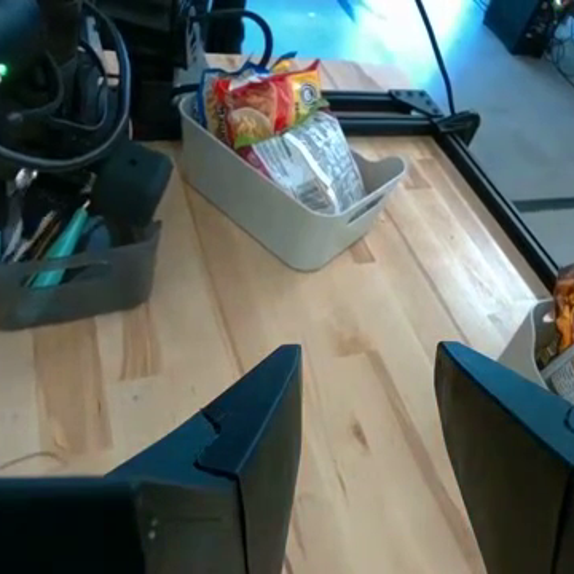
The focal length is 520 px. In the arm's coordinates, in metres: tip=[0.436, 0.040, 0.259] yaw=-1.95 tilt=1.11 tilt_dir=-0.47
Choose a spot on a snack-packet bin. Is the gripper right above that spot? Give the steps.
Snack-packet bin: at (306, 236)
Where the gripper would land: below the picture
Error right in the picture ~ 0.009 m
Error up in the picture ~ 0.273 m
Picture right, in the arm's axes = (cos(yaw), sin(yaw)) = (cos(-1.95), sin(-1.95)) = (-0.370, -0.929)
Picture up, in the arm's axes = (-sin(yaw), cos(yaw)) = (0.929, -0.370)
Move = error right * picture right + error up * picture up = 0.009 * (-0.370, -0.929) + 0.273 * (0.929, -0.370) = (0.250, -0.109) m
New position = tip + move = (0.436, 0.040) + (0.250, -0.109) = (0.686, -0.069) m
Length of the move = sqrt(0.250**2 + (-0.109)**2) = 0.273 m
Lined up (within 0.02 m)? 0.273 >= 0.02, so no
